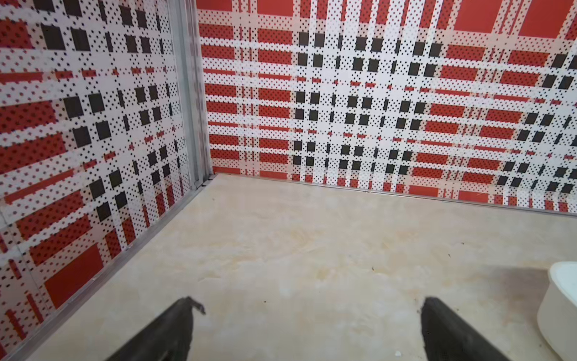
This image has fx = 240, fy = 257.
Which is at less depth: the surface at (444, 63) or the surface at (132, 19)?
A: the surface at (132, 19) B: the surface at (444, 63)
A

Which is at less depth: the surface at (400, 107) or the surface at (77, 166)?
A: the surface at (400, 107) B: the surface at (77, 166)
B

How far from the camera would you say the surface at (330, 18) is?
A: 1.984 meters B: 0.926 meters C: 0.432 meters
C

